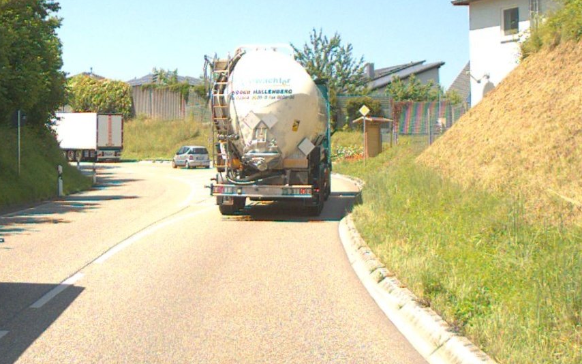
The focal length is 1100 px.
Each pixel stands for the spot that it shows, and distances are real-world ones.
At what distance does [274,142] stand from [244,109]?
990mm

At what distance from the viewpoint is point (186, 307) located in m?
10.9

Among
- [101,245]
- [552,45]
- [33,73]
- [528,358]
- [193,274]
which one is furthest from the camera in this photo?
[33,73]

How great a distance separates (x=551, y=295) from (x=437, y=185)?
587 inches

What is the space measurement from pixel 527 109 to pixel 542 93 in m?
0.46

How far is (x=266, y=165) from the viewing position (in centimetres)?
2486

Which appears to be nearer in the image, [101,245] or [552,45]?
[101,245]

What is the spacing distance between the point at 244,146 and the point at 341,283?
12.1 meters

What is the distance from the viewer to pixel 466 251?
13.5 m

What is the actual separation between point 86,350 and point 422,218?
1196 centimetres

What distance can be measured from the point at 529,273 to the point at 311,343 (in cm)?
270

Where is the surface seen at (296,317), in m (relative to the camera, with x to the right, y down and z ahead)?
(0.04, 1.21, 10.43)

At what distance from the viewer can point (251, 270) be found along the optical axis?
1425cm

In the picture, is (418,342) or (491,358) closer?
(491,358)

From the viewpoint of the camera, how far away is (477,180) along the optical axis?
66.2ft

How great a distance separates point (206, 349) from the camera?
8.58m

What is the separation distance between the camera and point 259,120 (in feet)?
80.5

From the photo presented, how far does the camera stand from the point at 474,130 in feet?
91.5

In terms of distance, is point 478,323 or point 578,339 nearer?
point 578,339

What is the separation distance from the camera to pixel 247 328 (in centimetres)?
957

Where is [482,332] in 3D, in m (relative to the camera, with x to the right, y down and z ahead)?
(1.34, 1.01, 7.98)

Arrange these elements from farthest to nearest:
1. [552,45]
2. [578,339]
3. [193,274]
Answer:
[552,45] > [193,274] > [578,339]

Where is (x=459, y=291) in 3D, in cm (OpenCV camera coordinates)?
(144, 90, 975)
